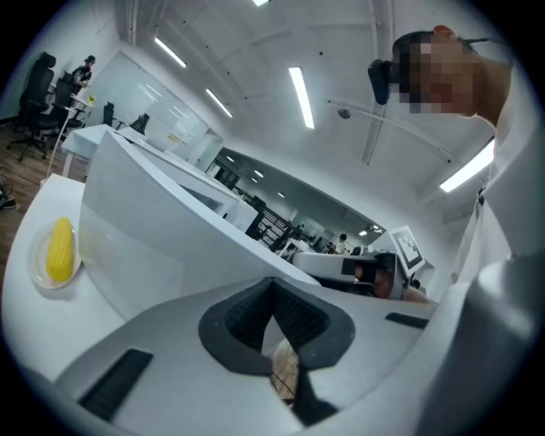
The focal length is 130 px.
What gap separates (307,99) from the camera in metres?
1.57

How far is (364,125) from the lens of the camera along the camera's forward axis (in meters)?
2.02

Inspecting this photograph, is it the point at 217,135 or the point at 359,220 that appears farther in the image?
the point at 217,135

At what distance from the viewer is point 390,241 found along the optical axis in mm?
132

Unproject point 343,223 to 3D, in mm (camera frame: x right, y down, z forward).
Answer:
(2657, 293, 4384)

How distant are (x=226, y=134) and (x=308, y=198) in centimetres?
447.5

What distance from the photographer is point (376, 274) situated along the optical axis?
0.13m

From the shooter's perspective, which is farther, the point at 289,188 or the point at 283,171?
the point at 289,188

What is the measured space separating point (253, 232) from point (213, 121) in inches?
191.87

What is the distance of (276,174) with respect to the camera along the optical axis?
17.268 feet

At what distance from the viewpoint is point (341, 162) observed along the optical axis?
9.808 feet

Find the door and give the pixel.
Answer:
(171,231)

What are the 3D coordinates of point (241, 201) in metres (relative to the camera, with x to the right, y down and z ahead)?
(-0.101, -0.048, 0.420)

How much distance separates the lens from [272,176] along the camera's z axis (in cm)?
533.1

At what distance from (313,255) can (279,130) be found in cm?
462.9

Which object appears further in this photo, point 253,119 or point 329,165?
point 253,119

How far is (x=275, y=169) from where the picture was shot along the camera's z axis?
12.511 feet

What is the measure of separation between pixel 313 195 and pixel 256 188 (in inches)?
96.47
